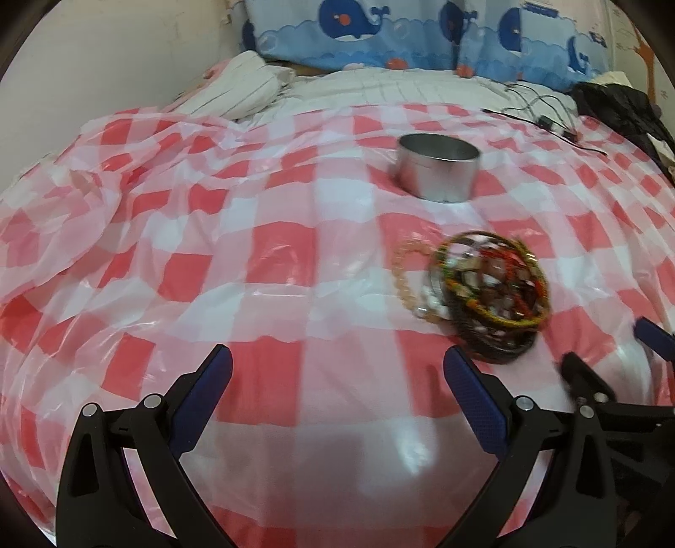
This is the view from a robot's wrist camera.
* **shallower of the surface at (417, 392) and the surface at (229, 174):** surface at (417, 392)
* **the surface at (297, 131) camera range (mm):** 430
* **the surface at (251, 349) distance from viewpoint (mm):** 149
